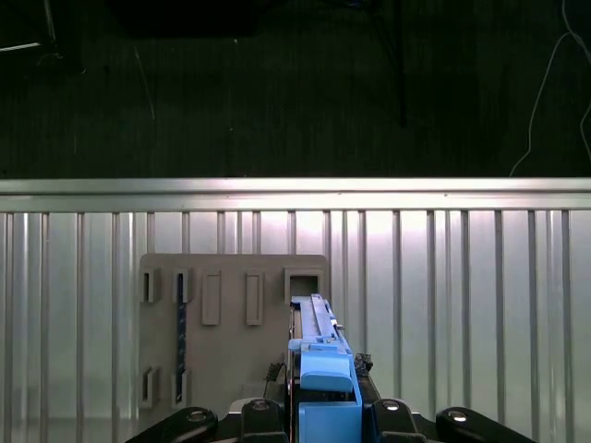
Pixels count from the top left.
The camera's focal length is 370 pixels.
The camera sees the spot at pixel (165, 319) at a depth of 39.8 centimeters.
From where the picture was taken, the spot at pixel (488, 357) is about 41.4 centimeters away.
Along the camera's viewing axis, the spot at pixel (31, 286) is 40.4 centimeters out.
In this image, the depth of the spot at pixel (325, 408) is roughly 11.4 centimeters.
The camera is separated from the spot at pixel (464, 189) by 41.8 centimeters.
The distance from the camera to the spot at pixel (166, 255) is 40.2 centimeters.
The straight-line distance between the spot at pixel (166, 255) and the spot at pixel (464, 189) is 34.5 centimeters.
